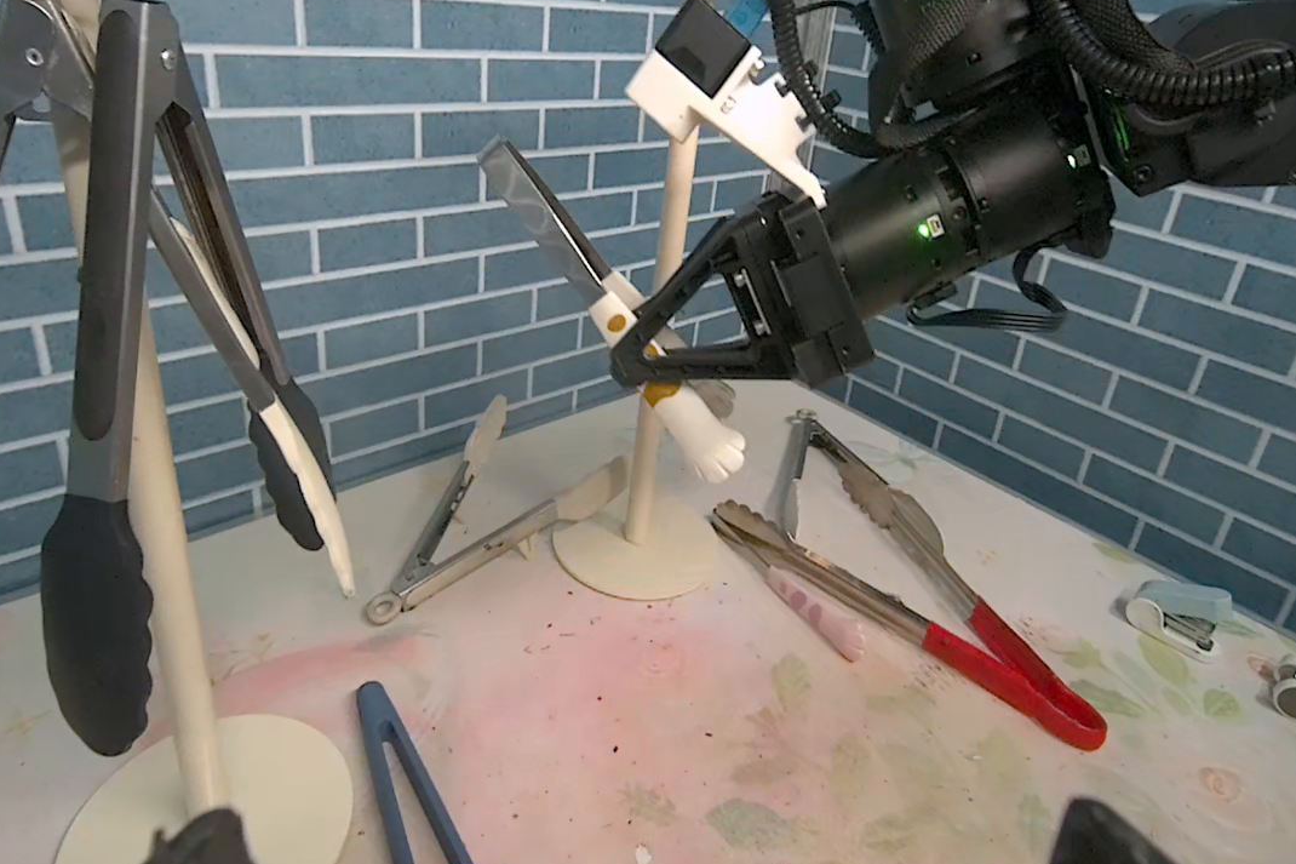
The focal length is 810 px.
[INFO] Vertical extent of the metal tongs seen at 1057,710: 0.7 inches
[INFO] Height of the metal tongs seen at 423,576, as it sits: 1.0 inches
